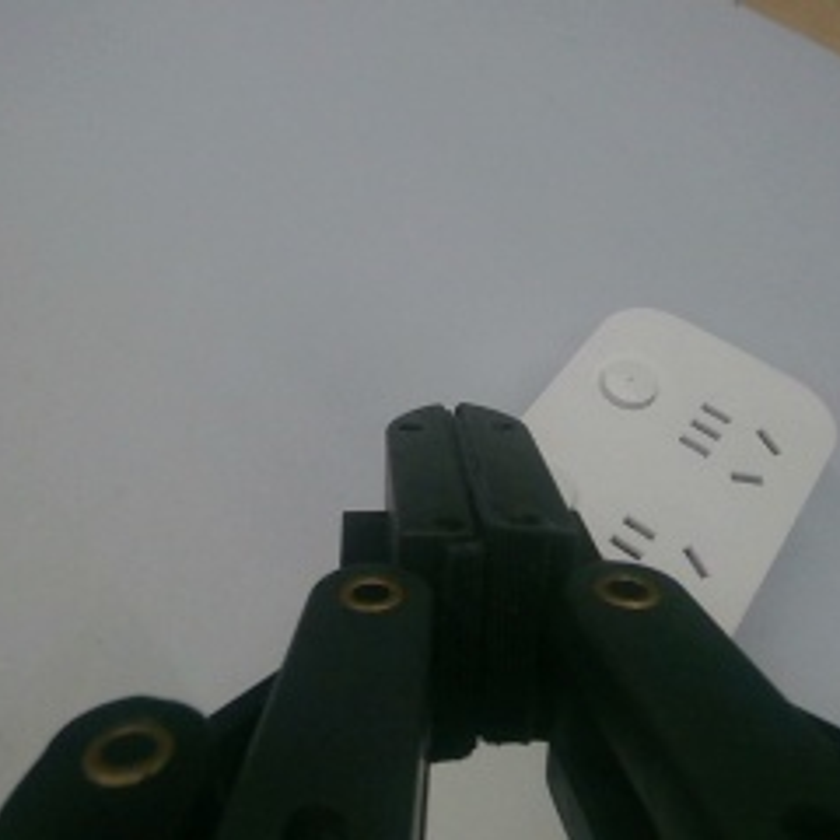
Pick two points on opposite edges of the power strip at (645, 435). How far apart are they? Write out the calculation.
Real size ≈ 6.6 cm
Edge pixels: (554, 381), (791, 523)
Size in pixels = √((791 − 554)² + (523 − 381)²) = 276 px
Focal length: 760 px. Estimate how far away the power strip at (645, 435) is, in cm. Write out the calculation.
Depth = focal length × real size ÷ size in pixels = 760 × 6.6 ÷ 276 = 18.2 cm
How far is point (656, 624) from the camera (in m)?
0.07
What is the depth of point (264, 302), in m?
0.26
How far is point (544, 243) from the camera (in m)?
0.28
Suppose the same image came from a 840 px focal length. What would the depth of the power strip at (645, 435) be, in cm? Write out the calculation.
Depth = focal length × real size ÷ size in pixels = 840 × 6.6 ÷ 276 = 20.1 cm
